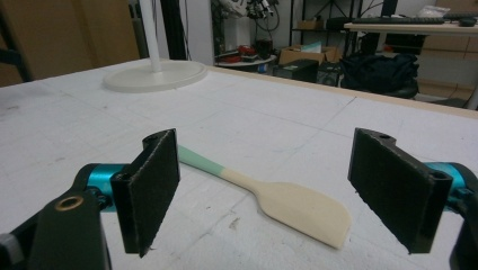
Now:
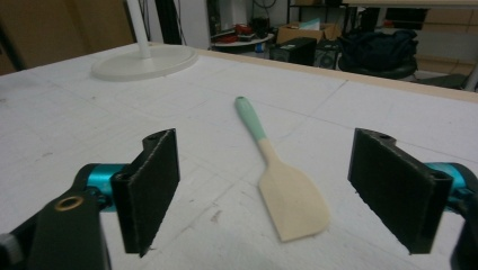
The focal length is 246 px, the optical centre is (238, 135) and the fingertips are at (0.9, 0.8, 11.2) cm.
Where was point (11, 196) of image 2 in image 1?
[24, 198]
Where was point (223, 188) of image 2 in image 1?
[240, 196]
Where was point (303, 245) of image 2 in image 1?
[326, 254]
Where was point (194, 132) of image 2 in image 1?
[207, 141]
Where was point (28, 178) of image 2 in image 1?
[41, 181]
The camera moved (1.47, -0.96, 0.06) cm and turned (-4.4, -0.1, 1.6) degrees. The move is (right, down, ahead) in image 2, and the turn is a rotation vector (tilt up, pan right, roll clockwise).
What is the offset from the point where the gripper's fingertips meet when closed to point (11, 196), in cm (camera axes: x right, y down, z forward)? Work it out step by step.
Match in image 1: (24, 198)
Lens distortion: small
Without the rotation = (24, 198) rotated by (4.4, 0.1, -1.6) degrees = (30, 184)
Parallax in x = 30 - 11 = 19 px
Pixels from centre = 30 - 238 = -208 px
Depth = (focal length * move right - pixels from centre * move ahead) / parallax = (246 * 1.47 - (-208) * 0.06) / 19 = (361.62 - (-12.48)) / 19 = 374.1 / 19 = 19.7 cm
Right of the camera = (x - centre x) * depth / focal length = (11 - 238) * 19.7 / 246 = -18.2 cm
Down from the camera = (y - centre y) * depth / focal length = (196 - 135) * 19.7 / 246 = 4.9 cm
From the fingertips = (right, down, depth) - fingertips = (-18.2, 4.9, 19.7) - (0.9, 0.8, 11.2) = (-19.1, 4.1, 8.5) cm
Would the fingertips close on that exact spot? no
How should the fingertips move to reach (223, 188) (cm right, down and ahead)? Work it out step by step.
Match in image 1: (240, 196)
Lens distortion: small
Without the rotation = (240, 196) rotated by (4.4, 0.1, -1.6) degrees = (242, 176)
Parallax in x = 242 - 223 = 19 px
Pixels from centre = 242 - 238 = 4 px
Depth = (focal length * move right - pixels from centre * move ahead) / parallax = (246 * 1.47 - 4 * 0.06) / 19 = (361.62 - 0.24) / 19 = 361.38 / 19 = 19.0 cm
Right of the camera = (x - centre x) * depth / focal length = (223 - 238) * 19.0 / 246 = -1.2 cm
Down from the camera = (y - centre y) * depth / focal length = (188 - 135) * 19.0 / 246 = 4.1 cm
From the fingertips = (right, down, depth) - fingertips = (-1.2, 4.1, 19.0) - (0.9, 0.8, 11.2) = (-2.1, 3.3, 7.8) cm
Would the fingertips close on that exact spot? no
